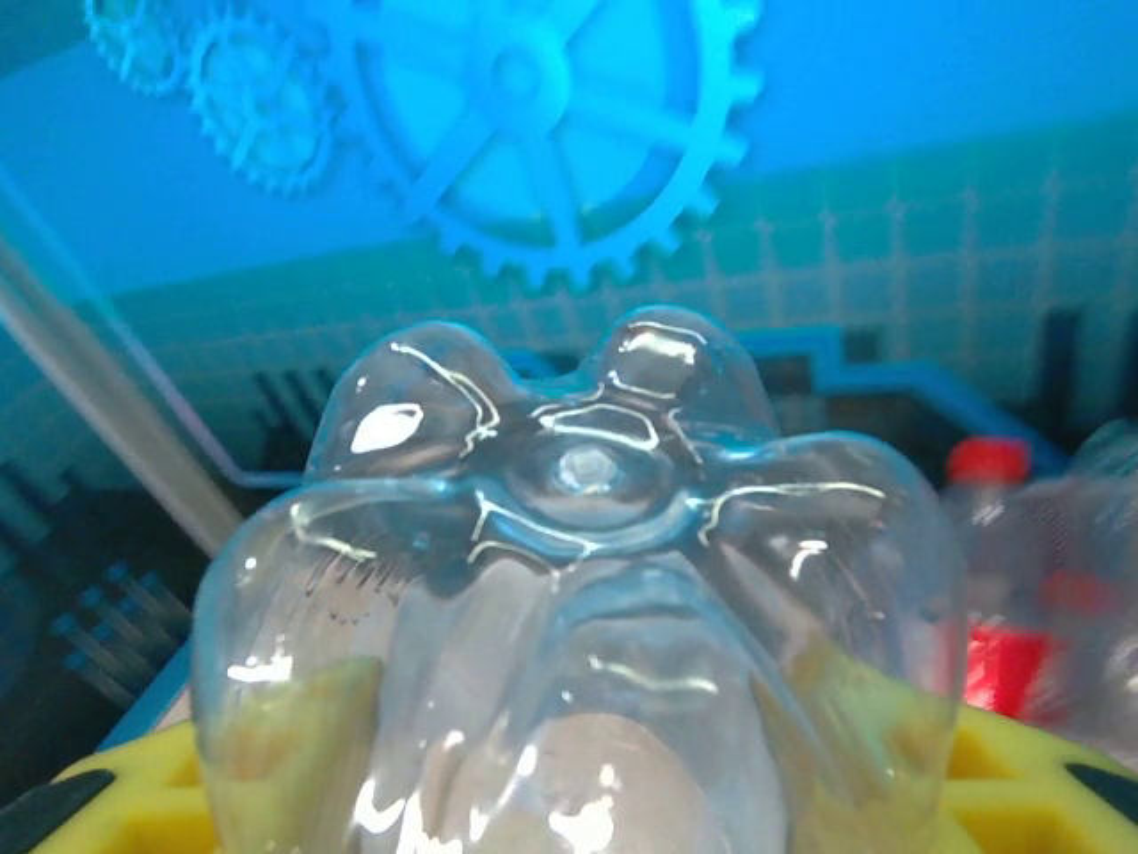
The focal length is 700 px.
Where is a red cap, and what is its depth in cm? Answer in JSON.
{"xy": [978, 461], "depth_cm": 31.2}
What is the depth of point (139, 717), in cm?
79.3
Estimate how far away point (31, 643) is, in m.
0.72
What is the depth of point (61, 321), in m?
0.74
